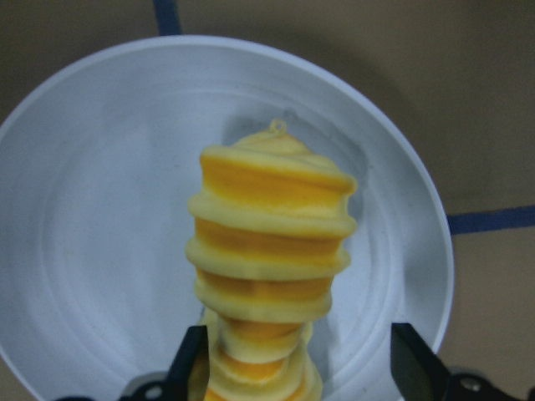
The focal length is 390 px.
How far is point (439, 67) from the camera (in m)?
0.15
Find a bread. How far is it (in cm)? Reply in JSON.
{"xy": [267, 242], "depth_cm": 12.8}
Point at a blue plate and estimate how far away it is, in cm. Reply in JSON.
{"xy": [100, 208], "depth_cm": 17.9}
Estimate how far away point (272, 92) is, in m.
0.15
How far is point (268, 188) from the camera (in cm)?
12.7
